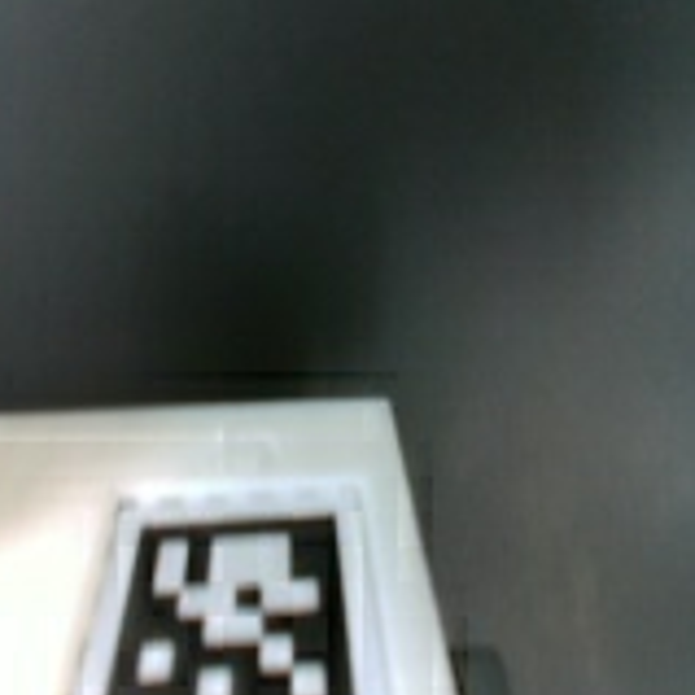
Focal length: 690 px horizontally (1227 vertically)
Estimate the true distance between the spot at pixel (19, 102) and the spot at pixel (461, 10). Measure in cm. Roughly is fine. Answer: around 6 centimeters
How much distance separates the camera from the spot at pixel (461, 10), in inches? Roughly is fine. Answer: around 4 inches
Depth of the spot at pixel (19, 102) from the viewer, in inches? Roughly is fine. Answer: around 4 inches
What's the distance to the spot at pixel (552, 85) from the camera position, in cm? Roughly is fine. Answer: around 11 centimeters
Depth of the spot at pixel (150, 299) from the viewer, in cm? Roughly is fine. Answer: around 11 centimeters
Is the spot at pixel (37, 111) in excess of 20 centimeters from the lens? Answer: nope
